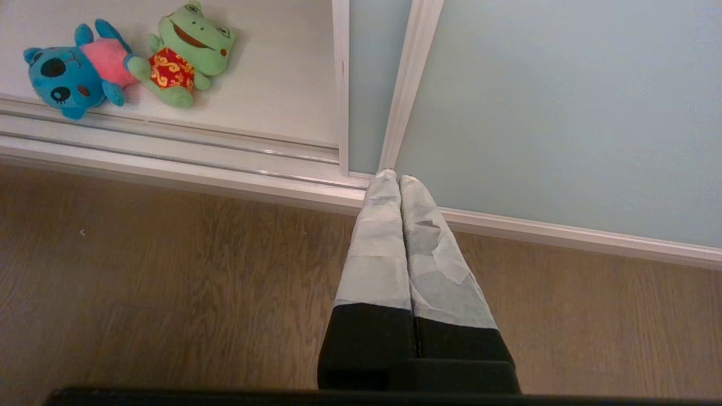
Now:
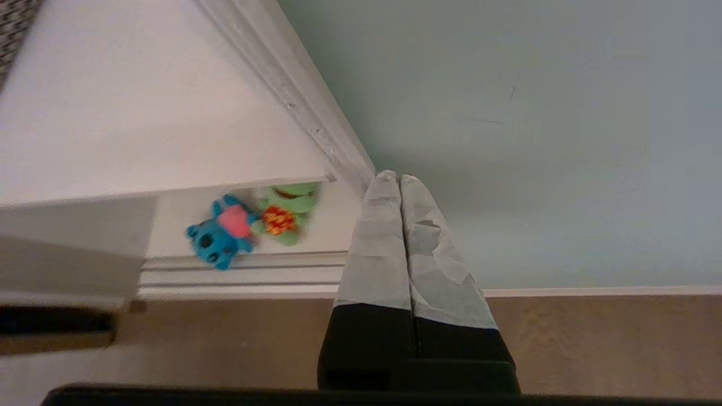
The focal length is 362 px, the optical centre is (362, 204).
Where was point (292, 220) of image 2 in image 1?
[190, 76]
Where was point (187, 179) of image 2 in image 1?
out of view
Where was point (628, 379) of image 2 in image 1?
[531, 329]
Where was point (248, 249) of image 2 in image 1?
[118, 101]
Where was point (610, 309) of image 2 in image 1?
[528, 256]
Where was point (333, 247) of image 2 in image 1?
[236, 125]
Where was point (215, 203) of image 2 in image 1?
[82, 27]
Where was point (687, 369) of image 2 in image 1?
[585, 324]
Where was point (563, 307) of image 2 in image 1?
[483, 247]
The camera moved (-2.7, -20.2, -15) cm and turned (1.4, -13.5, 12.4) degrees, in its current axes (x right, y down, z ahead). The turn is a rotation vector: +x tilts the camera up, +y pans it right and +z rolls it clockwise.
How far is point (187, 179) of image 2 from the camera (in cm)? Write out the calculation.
Match in image 1: out of view, so can't triangulate
Depth ≈ 44.3 cm
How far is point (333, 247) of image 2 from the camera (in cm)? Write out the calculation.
Match in image 1: (236, 125)
Lens distortion: small
Without the rotation = (236, 125) rotated by (-1.4, 13.5, -12.4) degrees = (314, 157)
Parallax in y = 157 - 247 = -90 px
Pixels from centre = 157 - 204 = -47 px
Depth = (focal length · move down - pixels from centre · move ahead) / parallax = (362 · (-20.2) - (-47) · (-15)) / (-90) = (-7312.4 - 705) / (-90) = -8017.4 / (-90) = 89.1 cm
